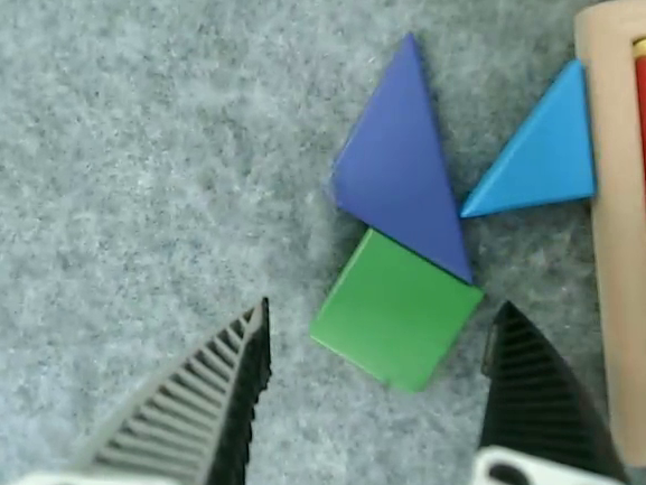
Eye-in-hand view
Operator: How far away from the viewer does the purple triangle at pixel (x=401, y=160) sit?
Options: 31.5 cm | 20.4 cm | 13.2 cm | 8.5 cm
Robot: 13.2 cm
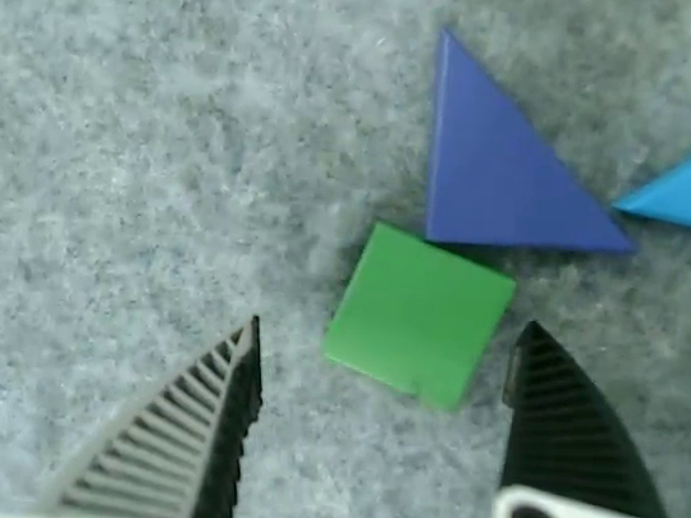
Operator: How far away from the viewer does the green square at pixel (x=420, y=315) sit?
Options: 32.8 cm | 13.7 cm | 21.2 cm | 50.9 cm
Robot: 13.7 cm
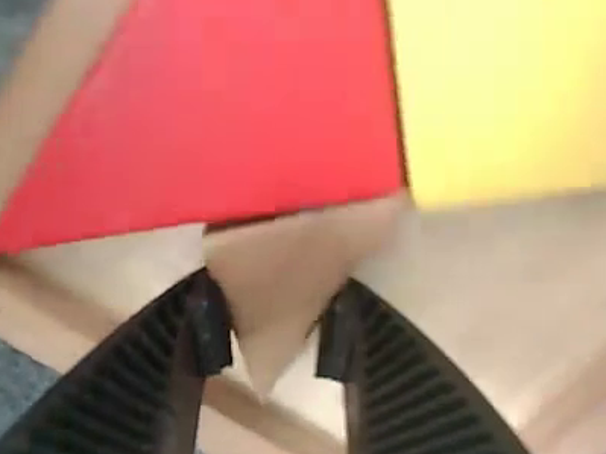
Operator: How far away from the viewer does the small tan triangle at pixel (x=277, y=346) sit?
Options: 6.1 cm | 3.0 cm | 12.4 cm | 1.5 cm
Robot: 12.4 cm
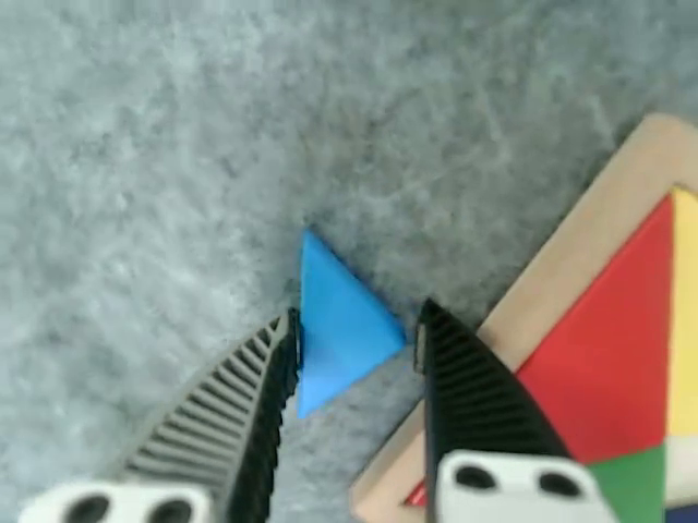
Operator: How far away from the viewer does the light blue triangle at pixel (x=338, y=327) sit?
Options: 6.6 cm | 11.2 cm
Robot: 11.2 cm
